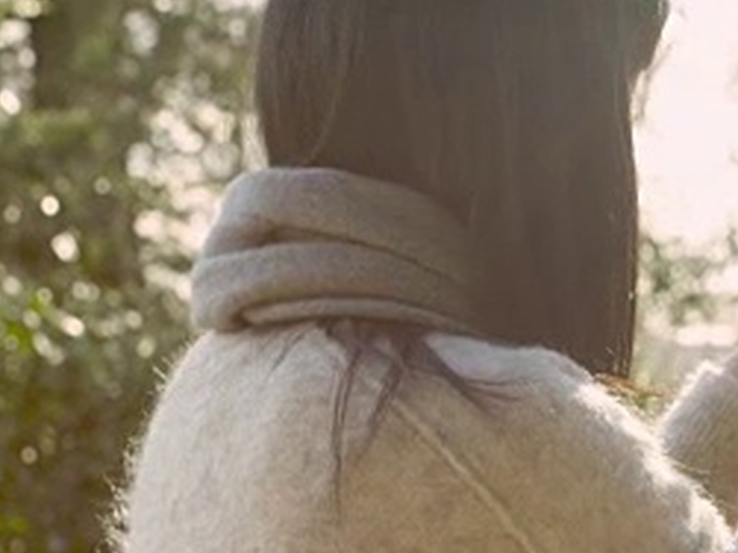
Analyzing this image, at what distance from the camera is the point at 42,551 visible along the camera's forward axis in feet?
36.2

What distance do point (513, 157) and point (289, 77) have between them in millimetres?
196

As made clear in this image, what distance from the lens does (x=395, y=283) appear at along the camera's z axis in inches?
85.1

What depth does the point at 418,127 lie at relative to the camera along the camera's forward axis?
218 centimetres

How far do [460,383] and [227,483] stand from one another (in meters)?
0.20

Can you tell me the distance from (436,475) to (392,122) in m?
0.28

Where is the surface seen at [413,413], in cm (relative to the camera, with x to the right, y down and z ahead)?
(3, 10, 208)

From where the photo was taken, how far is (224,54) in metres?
12.5

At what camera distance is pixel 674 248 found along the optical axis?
425 inches

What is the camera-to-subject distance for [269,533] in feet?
6.93

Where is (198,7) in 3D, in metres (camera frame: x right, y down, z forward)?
(-0.74, -1.17, 12.58)

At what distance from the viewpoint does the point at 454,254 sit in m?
2.18

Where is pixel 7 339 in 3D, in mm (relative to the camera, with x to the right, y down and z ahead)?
(-1362, 238, 10955)

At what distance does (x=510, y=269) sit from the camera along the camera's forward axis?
218 cm

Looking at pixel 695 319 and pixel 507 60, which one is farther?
pixel 695 319

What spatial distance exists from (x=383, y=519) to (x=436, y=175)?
27 centimetres

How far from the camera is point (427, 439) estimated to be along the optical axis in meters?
2.07

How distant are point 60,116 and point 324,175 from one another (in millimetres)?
9632

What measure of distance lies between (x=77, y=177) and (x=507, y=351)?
964 centimetres

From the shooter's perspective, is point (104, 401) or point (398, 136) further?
point (104, 401)
